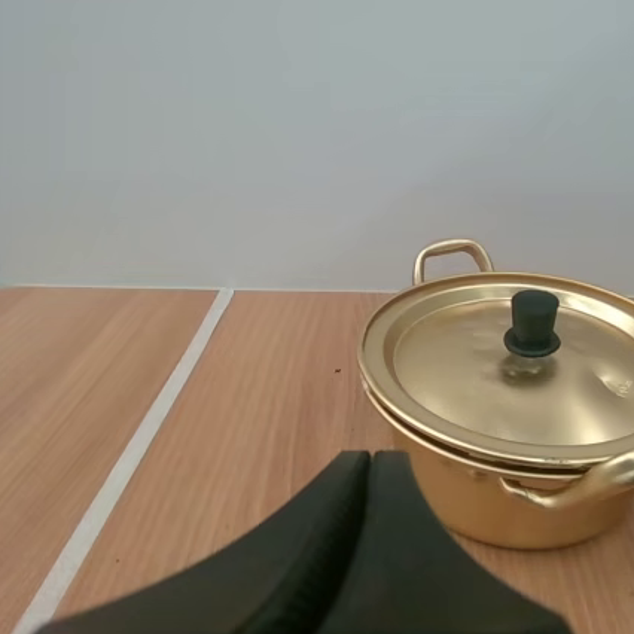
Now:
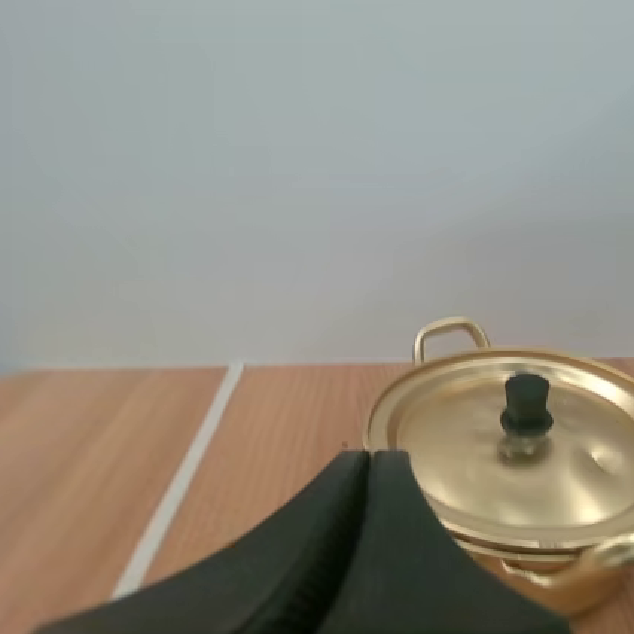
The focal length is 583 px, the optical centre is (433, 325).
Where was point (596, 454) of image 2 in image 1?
[605, 377]
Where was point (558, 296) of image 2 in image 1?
[566, 229]
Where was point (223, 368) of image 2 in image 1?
[213, 292]
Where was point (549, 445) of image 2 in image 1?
[556, 367]
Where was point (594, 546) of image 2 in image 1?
[603, 463]
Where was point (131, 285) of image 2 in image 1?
[116, 198]
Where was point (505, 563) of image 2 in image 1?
[504, 481]
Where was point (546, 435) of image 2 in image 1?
[553, 356]
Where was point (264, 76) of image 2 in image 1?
out of view
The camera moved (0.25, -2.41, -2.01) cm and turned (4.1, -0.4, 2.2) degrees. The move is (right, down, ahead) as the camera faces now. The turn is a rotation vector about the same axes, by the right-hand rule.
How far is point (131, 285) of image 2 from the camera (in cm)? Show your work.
In image 1: (116, 198)
Lens distortion: small
Corrected for the turn = (116, 198) rotated by (-4.1, 0.4, -2.2) degrees = (121, 253)
Disparity in y = 253 - 285 = -32 px
Pixels from centre = 253 - 325 = -72 px
Depth = (focal length * move down - pixels from centre * move ahead) / disparity = (583 * (-2.41) - (-72) * (-2.01)) / (-32) = (-1405.03 - 144.72) / (-32) = -1549.75 / (-32) = 48.4 cm
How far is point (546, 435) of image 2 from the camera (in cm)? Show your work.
In image 1: (553, 356)
Lens distortion: small
Corrected for the turn = (553, 356) rotated by (-4.1, 0.4, -2.2) degrees = (560, 393)
Disparity in y = 393 - 435 = -42 px
Pixels from centre = 393 - 325 = 68 px
Depth = (focal length * move down - pixels from centre * move ahead) / disparity = (583 * (-2.41) - 68 * (-2.01)) / (-42) = (-1405.03 - (-136.68)) / (-42) = -1268.35 / (-42) = 30.2 cm
